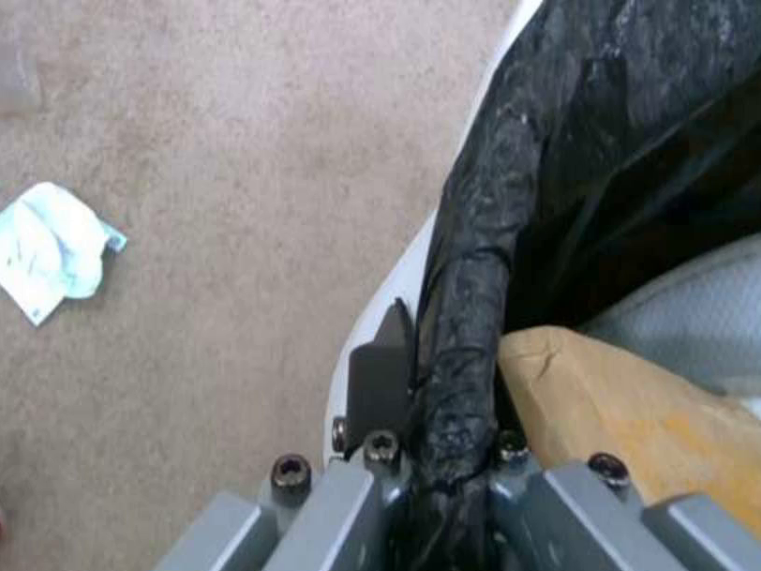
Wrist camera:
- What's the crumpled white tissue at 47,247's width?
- 11.0 centimeters
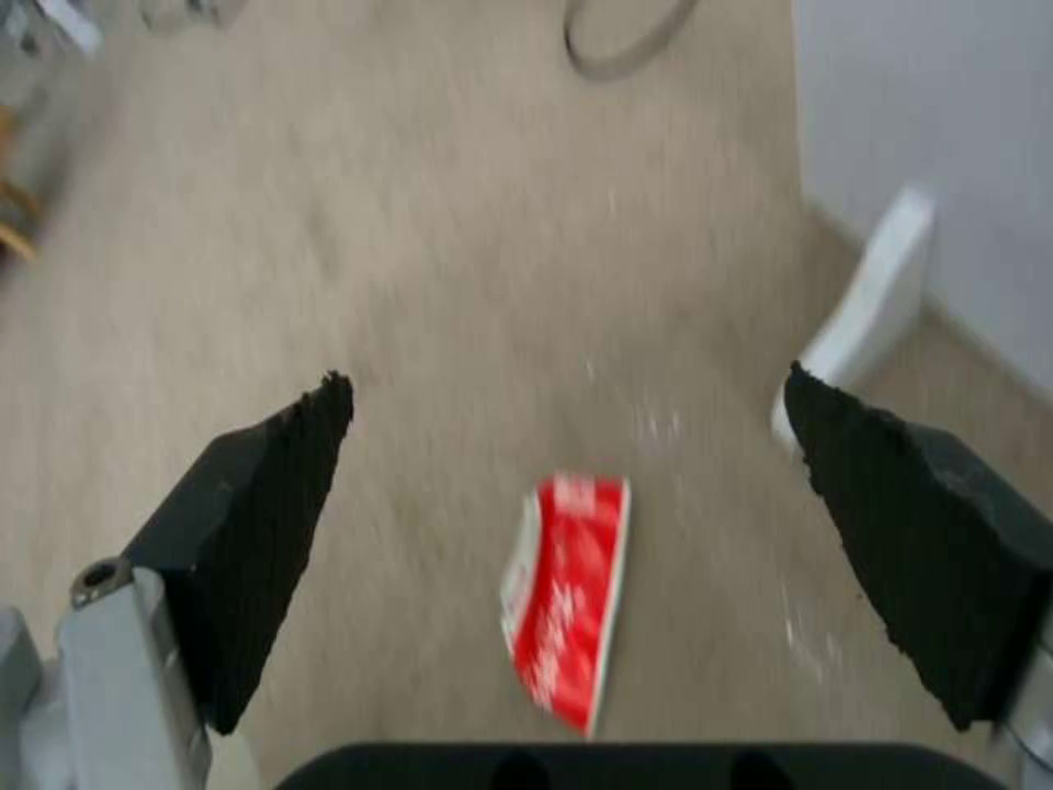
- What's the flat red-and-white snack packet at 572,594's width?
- 10.0 centimeters
